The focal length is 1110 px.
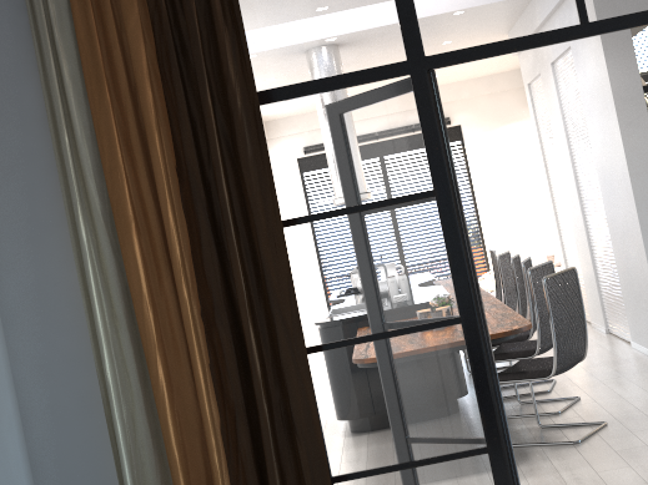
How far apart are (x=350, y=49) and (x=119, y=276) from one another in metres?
1.27

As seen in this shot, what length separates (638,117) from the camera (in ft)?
27.7

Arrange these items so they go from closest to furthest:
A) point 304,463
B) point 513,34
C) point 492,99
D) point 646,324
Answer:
1. point 304,463
2. point 513,34
3. point 646,324
4. point 492,99

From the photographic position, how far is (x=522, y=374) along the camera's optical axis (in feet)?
22.2

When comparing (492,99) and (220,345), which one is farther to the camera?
(492,99)

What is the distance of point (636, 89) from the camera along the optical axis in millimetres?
8439

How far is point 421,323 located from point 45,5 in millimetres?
1900

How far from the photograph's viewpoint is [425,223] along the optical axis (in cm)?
438

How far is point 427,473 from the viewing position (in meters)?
4.40

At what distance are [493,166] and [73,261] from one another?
517 inches

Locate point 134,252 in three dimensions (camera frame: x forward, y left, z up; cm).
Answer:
(411, 70, -4)

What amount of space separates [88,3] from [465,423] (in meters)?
2.18

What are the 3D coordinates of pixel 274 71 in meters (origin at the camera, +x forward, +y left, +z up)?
(4.40, 0.20, 0.68)

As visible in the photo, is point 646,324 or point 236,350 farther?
point 646,324

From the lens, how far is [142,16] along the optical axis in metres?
4.16

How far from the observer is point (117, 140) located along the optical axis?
4.13 m

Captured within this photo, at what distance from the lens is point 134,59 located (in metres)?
4.11

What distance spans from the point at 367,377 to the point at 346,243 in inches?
21.1

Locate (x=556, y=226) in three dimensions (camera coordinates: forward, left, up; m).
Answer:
(12.53, -2.64, 0.19)

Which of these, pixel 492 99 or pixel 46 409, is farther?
pixel 492 99

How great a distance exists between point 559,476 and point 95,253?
3.03 meters

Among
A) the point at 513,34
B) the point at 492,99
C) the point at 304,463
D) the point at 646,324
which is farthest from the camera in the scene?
the point at 492,99

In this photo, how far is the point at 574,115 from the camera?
10225mm
